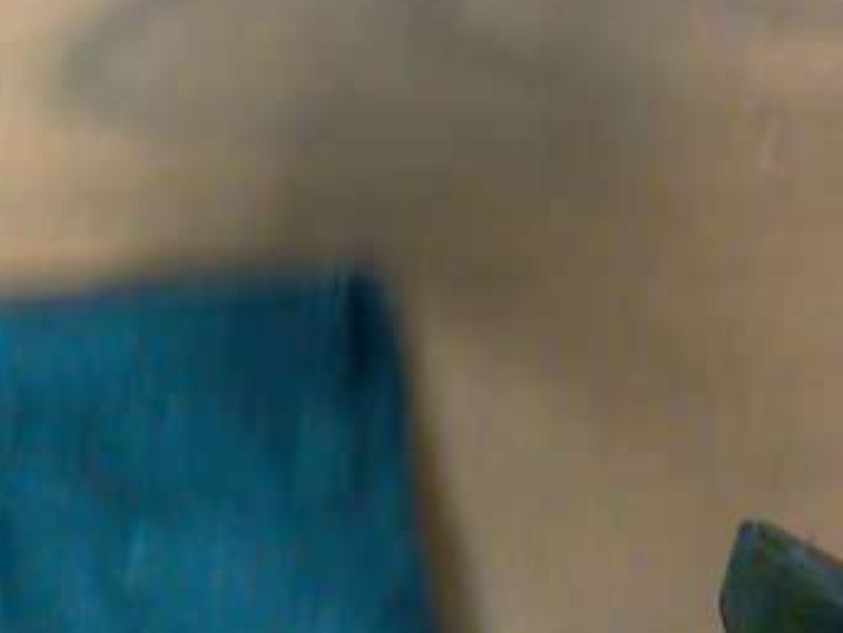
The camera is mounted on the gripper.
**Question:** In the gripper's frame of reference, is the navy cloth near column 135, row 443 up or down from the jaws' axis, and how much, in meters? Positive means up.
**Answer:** -0.047

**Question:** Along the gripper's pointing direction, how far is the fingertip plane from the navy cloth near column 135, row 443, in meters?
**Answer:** 0.099

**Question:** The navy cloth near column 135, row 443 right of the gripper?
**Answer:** nope

